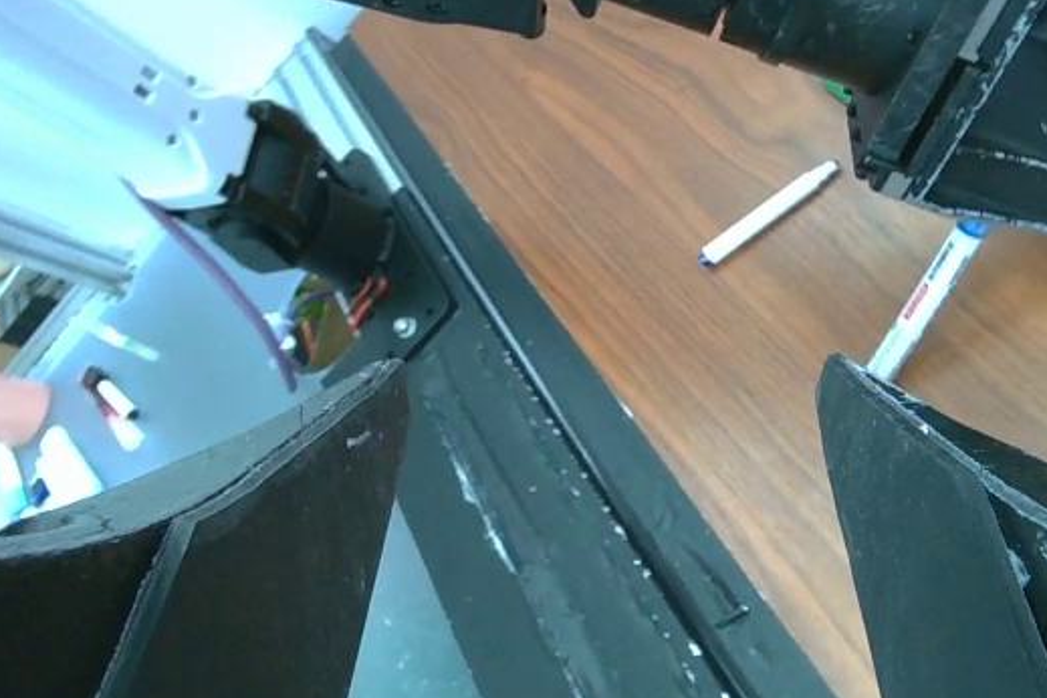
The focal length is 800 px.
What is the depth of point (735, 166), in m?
0.432
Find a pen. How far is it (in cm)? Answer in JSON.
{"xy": [805, 186], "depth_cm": 39.9}
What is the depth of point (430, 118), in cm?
60.0
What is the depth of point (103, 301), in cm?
76.4
